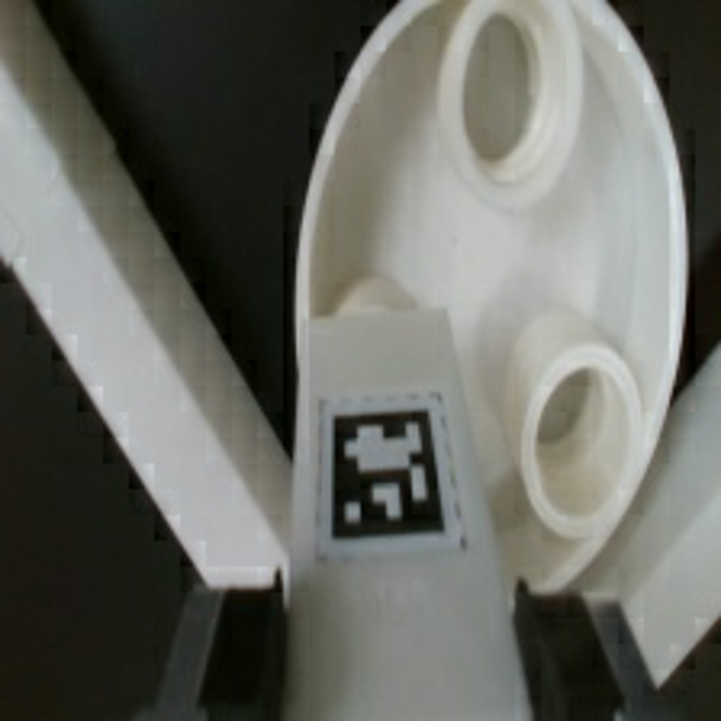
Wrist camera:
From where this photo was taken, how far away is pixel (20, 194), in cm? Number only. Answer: 12.6
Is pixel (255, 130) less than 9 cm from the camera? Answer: No
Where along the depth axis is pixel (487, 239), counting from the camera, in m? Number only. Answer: 0.151
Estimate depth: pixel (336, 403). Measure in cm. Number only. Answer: 9.3
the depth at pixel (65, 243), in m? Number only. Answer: 0.128
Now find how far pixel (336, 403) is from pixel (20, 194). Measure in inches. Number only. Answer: 3.6
